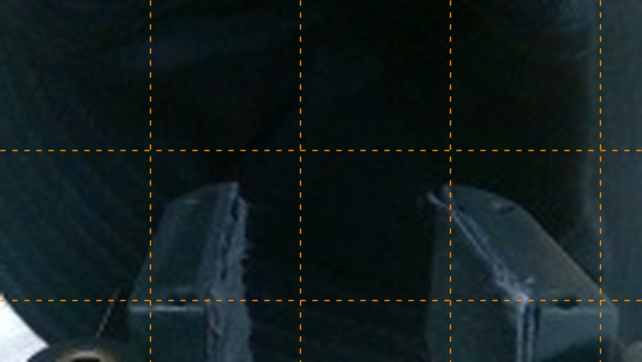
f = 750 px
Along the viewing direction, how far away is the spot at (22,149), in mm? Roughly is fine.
232

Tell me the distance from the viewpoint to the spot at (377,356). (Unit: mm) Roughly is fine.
222

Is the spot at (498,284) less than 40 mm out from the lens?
no

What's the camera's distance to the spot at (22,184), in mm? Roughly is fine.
231

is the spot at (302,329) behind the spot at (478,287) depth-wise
yes

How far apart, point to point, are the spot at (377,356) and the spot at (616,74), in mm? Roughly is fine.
121

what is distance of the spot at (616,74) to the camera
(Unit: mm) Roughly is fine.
252

